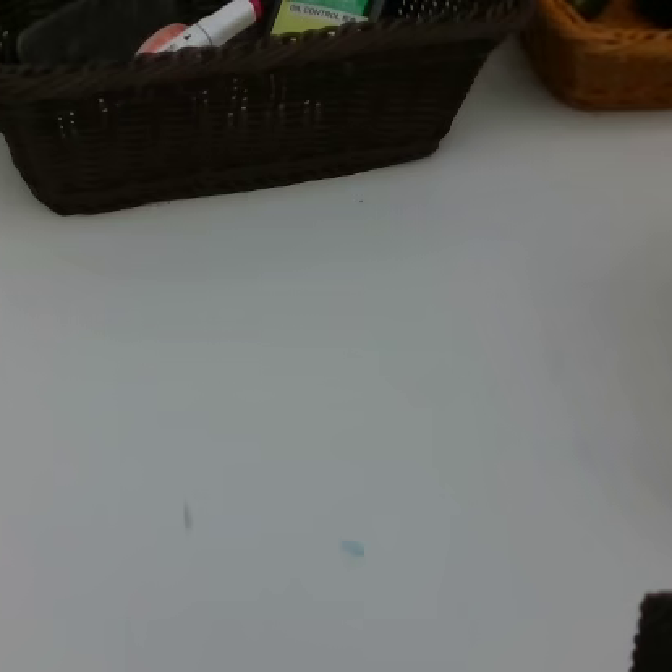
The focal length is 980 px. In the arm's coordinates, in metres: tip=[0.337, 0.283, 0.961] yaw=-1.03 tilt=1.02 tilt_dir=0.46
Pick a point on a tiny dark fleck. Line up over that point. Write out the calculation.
Tiny dark fleck: pixel (187, 517)
Spot straight below the gripper: below the image
Error right in the image ≈ -0.004 m
Error up in the image ≈ 0.154 m
Image right, in the arm's axes = (cos(yaw), sin(yaw)) = (cos(-1.03), sin(-1.03)) = (0.515, -0.857)
Image up, in the arm's axes = (-sin(yaw), cos(yaw)) = (0.857, 0.515)
Move = error right · image right + error up · image up = -0.004 · (0.515, -0.857) + 0.154 · (0.857, 0.515) = (0.130, 0.083) m
Goal = tip + move = (0.337, 0.283) + (0.130, 0.083) = (0.467, 0.366) m
Length of the move = √(0.130² + 0.083²) = 0.154 m
Lined up before the move (within 0.02 m)? 0.154 ≥ 0.02, so no
